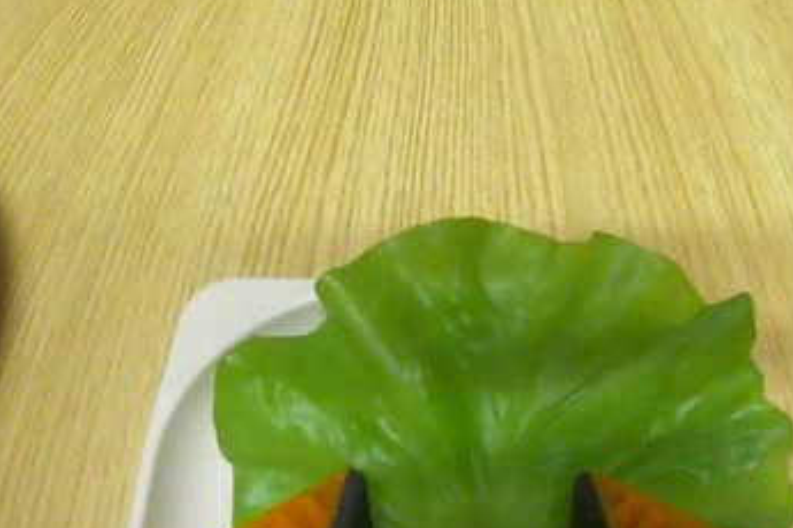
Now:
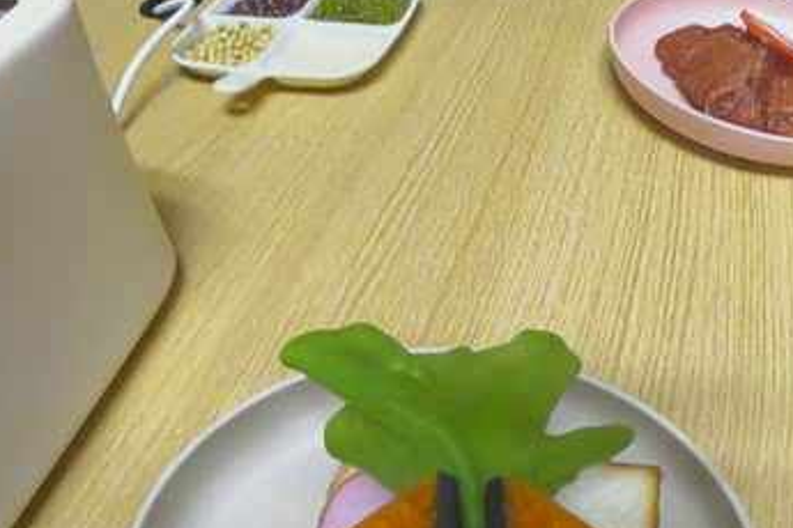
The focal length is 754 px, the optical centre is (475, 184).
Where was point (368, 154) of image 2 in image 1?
out of view
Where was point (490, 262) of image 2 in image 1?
out of view
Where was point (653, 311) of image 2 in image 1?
[37, 67]
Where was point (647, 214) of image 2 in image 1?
out of view
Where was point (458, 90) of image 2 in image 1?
out of view
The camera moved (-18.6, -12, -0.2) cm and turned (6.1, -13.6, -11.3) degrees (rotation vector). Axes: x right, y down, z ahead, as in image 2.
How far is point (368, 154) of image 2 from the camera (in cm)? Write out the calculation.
Same point in image 1: out of view, so can't triangulate
Estimated depth ≈ 42.1 cm
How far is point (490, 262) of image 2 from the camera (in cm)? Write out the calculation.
Same point in image 1: out of view, so can't triangulate
Estimated depth ≈ 35.2 cm
